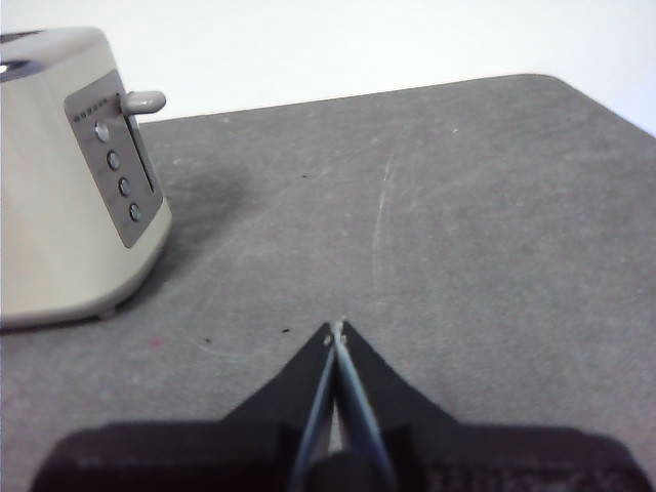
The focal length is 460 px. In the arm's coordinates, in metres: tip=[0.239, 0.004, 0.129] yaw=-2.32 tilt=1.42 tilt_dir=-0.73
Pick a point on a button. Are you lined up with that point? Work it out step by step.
Button: at (101, 132)
Where the gripper would land if lowered vertically: below the picture
Gap right in the picture ≈ -0.160 m
Gap up in the picture ≈ 0.219 m
Picture right, in the arm's axes = (cos(yaw), sin(yaw)) = (cos(-2.32), sin(-2.32)) = (-0.681, -0.732)
Picture up, in the arm's axes = (-sin(yaw), cos(yaw)) = (0.732, -0.681)
Move = gap right × picture right + gap up × picture up = -0.160 × (-0.681, -0.732) + 0.219 × (0.732, -0.681) = (0.269, -0.032) m
Goal = tip + move = (0.239, 0.004) + (0.269, -0.032) = (0.508, -0.028) m
Length of the move = √(0.269² + (-0.032)²) = 0.271 m
Lined up (within 0.02 m)? 0.271 ≥ 0.02, so no
